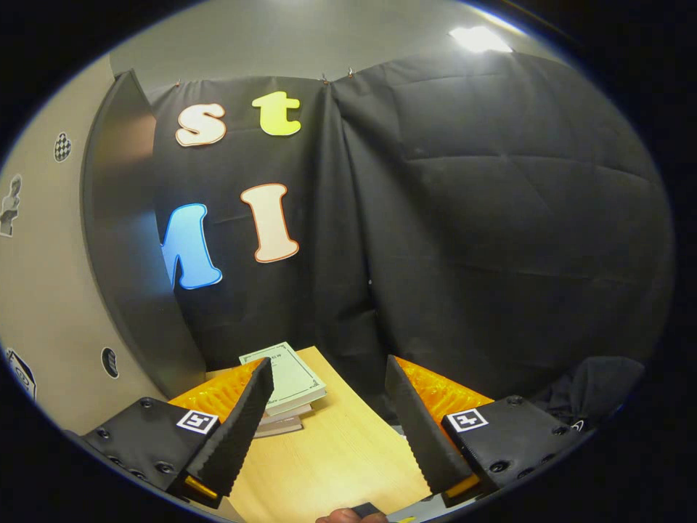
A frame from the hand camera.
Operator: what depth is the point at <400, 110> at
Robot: Approx. 300 millimeters.
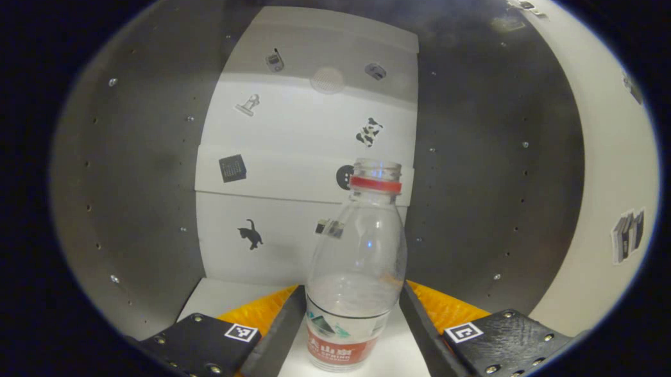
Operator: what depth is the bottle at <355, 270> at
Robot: Approx. 101 millimeters.
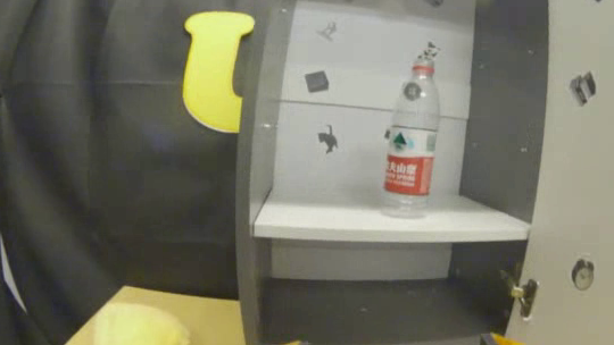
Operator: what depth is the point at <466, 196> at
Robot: Approx. 643 millimeters.
